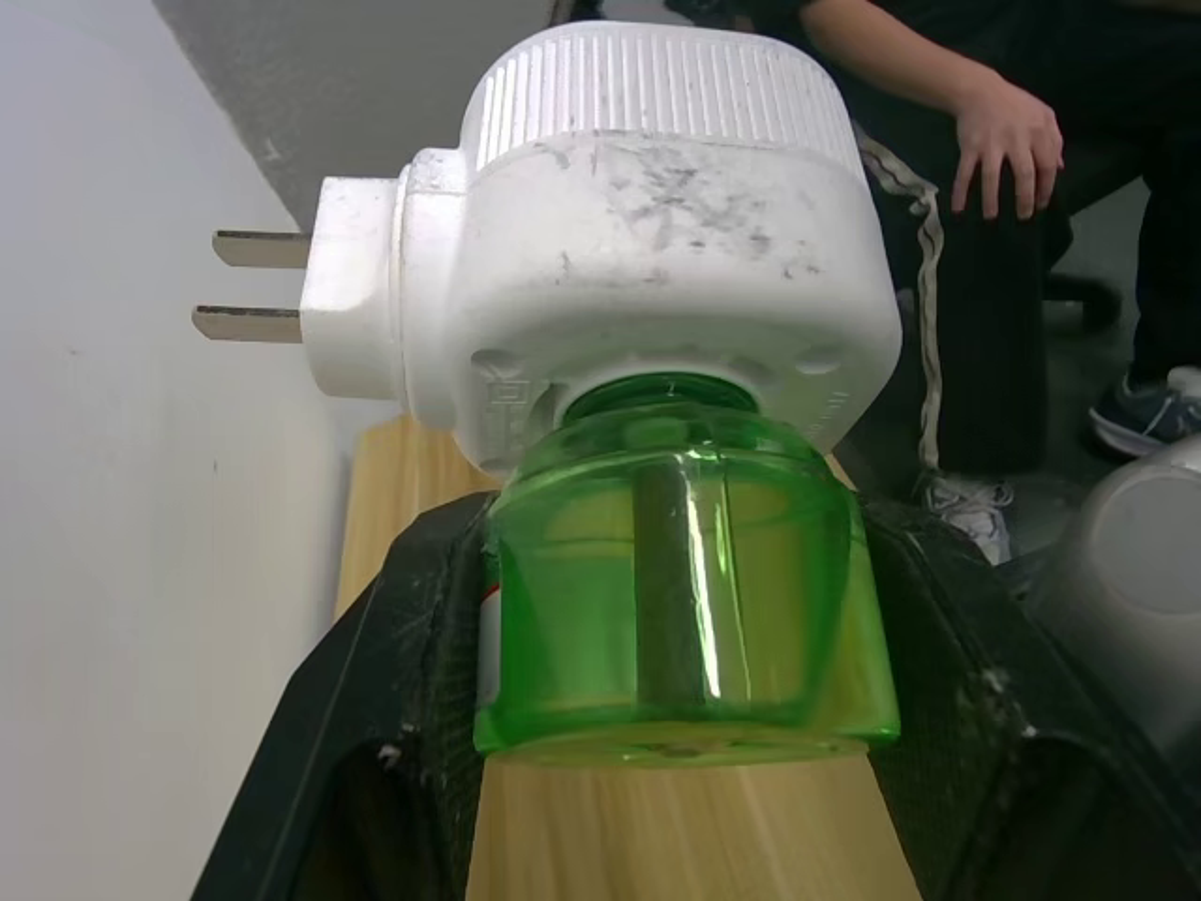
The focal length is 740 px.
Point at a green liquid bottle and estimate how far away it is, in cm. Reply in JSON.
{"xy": [685, 620], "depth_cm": 6.3}
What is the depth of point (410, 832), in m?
0.062
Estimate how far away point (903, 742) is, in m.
0.071
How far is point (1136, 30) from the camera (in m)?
0.825
